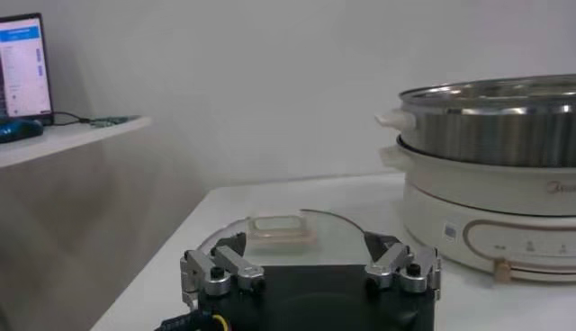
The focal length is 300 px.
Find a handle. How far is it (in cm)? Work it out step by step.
Pixel: (399, 120)
Edge pixels: (376, 120), (415, 120)
Size in pixels = 415 - 376 = 39 px
Actual size: about 5.3 cm
Distance = focal length * actual size / size in pixels = 300 * 5.3 / 39 = 40.8 cm
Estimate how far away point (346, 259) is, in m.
0.429
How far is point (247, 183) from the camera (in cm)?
81.3
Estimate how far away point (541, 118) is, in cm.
28.6
